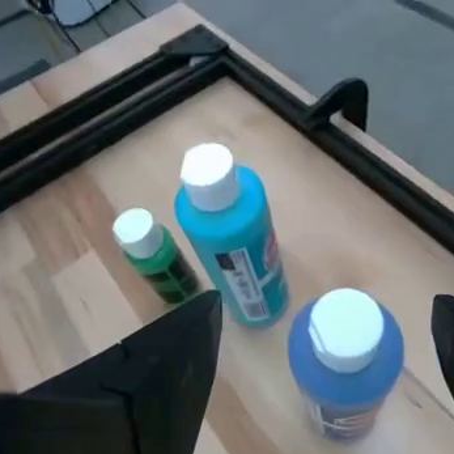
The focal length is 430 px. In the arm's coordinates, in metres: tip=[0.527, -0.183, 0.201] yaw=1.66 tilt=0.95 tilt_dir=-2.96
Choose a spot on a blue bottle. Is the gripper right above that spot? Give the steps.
Blue bottle: at (344, 364)
Where the gripper would land: (338, 384)
Error right in the image ≈ 0.003 m
Error up in the image ≈ 0.004 m
Image right, in the arm's axes = (cos(yaw), sin(yaw)) = (cos(1.66), sin(1.66)) = (-0.089, 0.996)
Image up, in the arm's axes = (-sin(yaw), cos(yaw)) = (-0.996, -0.089)
Move = error right × image right + error up × image up = 0.003 × (-0.089, 0.996) + 0.004 × (-0.996, -0.089) = (-0.004, 0.003) m
New position = tip + move = (0.527, -0.183) + (-0.004, 0.003) = (0.523, -0.180) m
Length of the move = √((-0.004)² + 0.003²) = 0.005 m
Lined up (within 0.02 m)? 0.005 < 0.02, so yes
